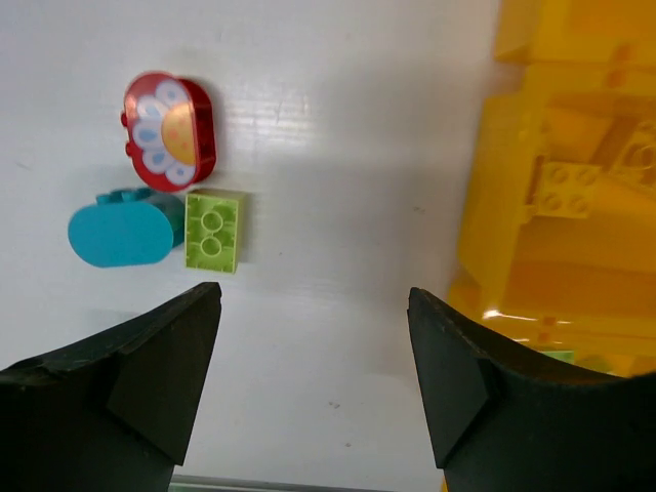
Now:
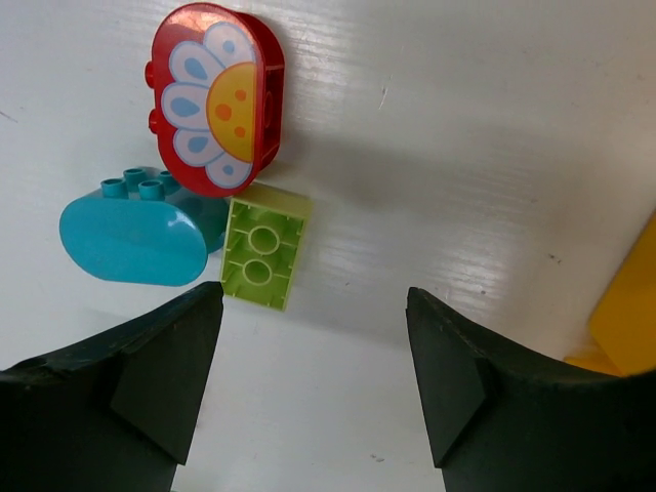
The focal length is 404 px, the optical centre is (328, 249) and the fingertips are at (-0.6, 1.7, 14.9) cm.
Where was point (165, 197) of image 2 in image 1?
[140, 200]
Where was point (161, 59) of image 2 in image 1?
[130, 108]
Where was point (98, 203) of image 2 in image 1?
[95, 209]
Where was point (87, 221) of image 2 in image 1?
[88, 224]
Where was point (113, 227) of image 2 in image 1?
[106, 223]
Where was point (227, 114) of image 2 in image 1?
[175, 136]
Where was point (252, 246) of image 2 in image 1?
[204, 227]
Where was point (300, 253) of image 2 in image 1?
[239, 229]
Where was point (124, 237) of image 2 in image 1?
[115, 231]
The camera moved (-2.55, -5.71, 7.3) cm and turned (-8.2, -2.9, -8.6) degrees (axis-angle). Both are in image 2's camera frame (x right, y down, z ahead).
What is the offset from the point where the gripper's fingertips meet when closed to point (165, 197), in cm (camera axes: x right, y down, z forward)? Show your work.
Match in image 1: (140, 200)
Lens distortion: small
Without the rotation = (140, 200) rotated by (8.2, 2.9, 8.6) degrees = (172, 115)
Parallax in y = 115 - 197 = -82 px
Pixels from centre = 115 - 249 = -134 px
Depth = (focal length * move down - pixels from centre * move ahead) / parallax = (404 * (-5.71) - (-134) * 7.3) / (-82) = (-2306.84 - (-978.2)) / (-82) = -1328.64 / (-82) = 16.2 cm
Right of the camera = (x - centre x) * depth / focal length = (165 - 328) * 16.2 / 404 = -6.5 cm
Down from the camera = (y - centre y) * depth / focal length = (197 - 249) * 16.2 / 404 = -2.1 cm
Offset = (right, down, depth) - fingertips = (-6.5, -2.1, 16.2) - (-0.6, 1.7, 14.9) = (-5.9, -3.8, 1.3) cm
Between the fingers? no
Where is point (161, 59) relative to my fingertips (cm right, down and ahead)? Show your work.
Match in image 1: (130, 108)
Lens distortion: small
Without the rotation = (130, 108) rotated by (8.2, 2.9, 8.6) degrees = (171, 15)
Parallax in y = 15 - 59 = -44 px
Pixels from centre = 15 - 249 = -234 px
Depth = (focal length * move down - pixels from centre * move ahead) / parallax = (404 * (-5.71) - (-234) * 7.3) / (-44) = (-2306.84 - (-1708.2)) / (-44) = -598.64 / (-44) = 13.6 cm
Right of the camera = (x - centre x) * depth / focal length = (161 - 328) * 13.6 / 404 = -5.6 cm
Down from the camera = (y - centre y) * depth / focal length = (59 - 249) * 13.6 / 404 = -6.4 cm
Offset = (right, down, depth) - fingertips = (-5.6, -6.4, 13.6) - (-0.6, 1.7, 14.9) = (-5.0, -8.1, -1.3) cm
Between the fingers? no
